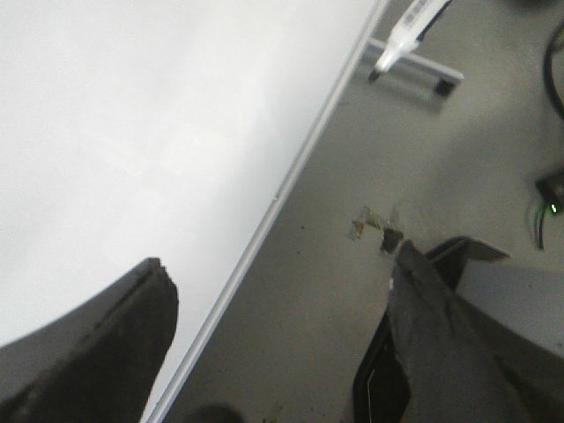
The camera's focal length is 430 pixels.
The range from the camera to the surface at 92,335 is 3 inches.
The range from the camera to the surface at 198,292 is 17 inches.
The range from the camera to the surface at 192,298 is 17 inches.
The range from the camera to the surface at 434,57 is 51 inches.
